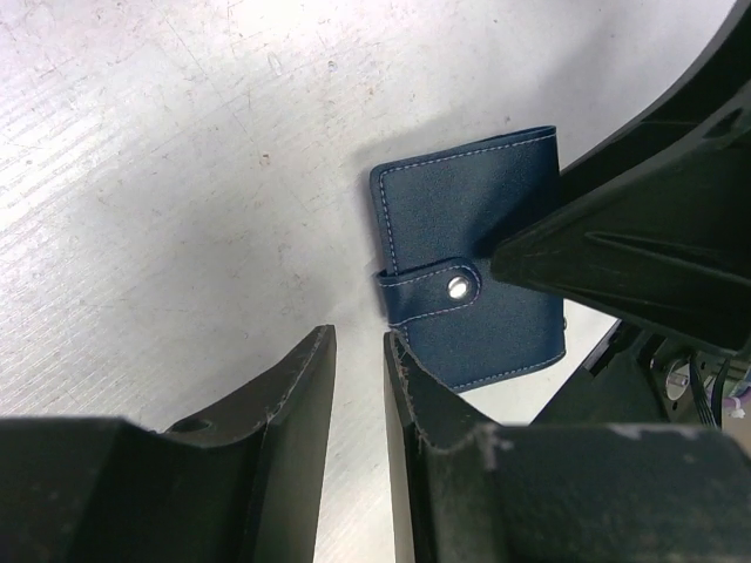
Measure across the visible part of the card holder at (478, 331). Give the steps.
Actual size ~ 9.9 cm
Edges: (462, 146), (481, 385)
Apparent size = sqrt((481 - 462)**2 + (385 - 146)**2) = 240 px
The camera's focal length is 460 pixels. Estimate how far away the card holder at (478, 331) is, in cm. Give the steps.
Distance from the camera = focal length * actual size / apparent size = 460 * 9.9 / 240 = 19.0 cm
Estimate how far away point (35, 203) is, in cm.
12.9
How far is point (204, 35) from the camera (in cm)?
14.4
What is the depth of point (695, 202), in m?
0.13
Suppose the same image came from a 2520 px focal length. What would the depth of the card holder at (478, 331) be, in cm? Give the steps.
Distance from the camera = focal length * actual size / apparent size = 2520 * 9.9 / 240 = 104.0 cm
